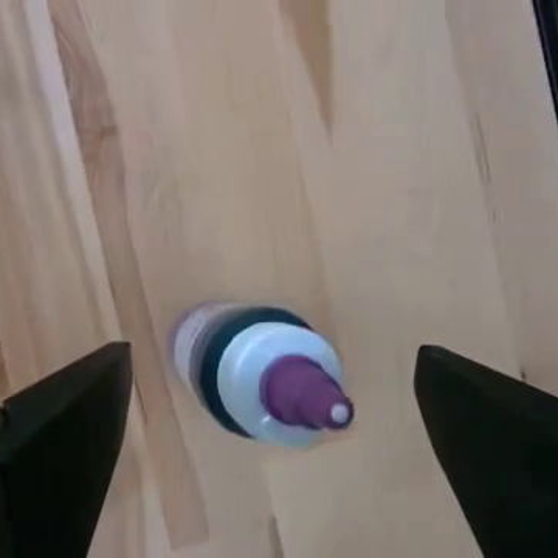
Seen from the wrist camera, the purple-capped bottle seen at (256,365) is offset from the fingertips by 0.006 metres left.
